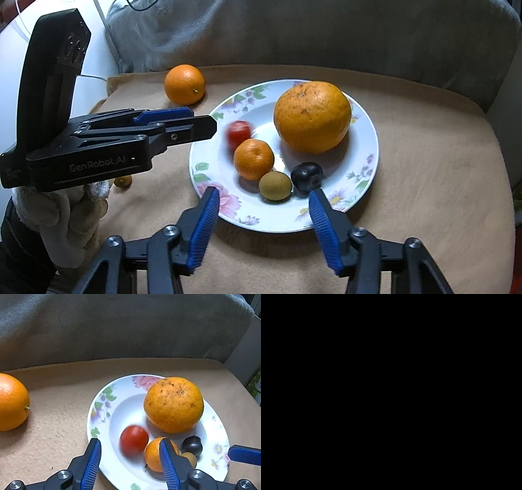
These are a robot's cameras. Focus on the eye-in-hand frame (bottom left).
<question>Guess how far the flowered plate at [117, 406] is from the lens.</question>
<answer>About 20.5 centimeters.</answer>
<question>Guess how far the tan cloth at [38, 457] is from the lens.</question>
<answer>About 15.2 centimeters.</answer>
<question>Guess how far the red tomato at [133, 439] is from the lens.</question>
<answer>About 16.4 centimeters.</answer>
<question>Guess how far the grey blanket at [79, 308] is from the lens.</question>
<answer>About 17.4 centimeters.</answer>
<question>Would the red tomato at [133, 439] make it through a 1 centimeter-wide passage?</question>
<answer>No.</answer>
